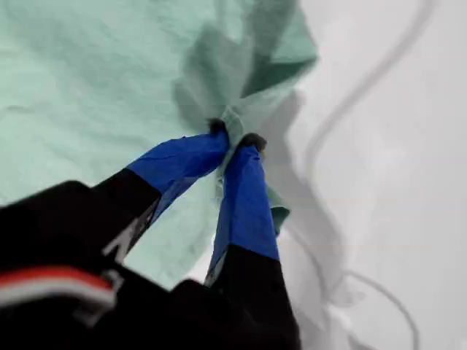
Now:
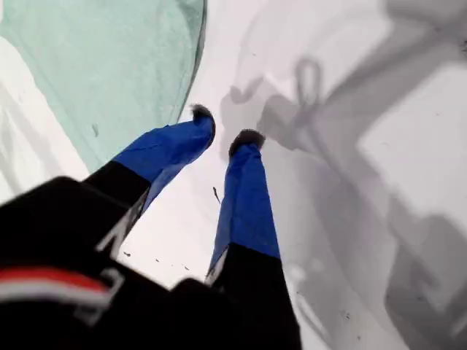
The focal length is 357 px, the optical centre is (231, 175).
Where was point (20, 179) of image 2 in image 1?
out of view
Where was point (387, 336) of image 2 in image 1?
out of view
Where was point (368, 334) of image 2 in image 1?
out of view
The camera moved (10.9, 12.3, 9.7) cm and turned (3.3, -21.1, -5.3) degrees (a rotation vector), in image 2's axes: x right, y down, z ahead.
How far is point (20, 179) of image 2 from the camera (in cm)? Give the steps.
In image 1: out of view, so can't triangulate
Depth ≈ 55.4 cm
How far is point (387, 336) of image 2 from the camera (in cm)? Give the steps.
In image 1: out of view, so can't triangulate
Depth ≈ 16.8 cm
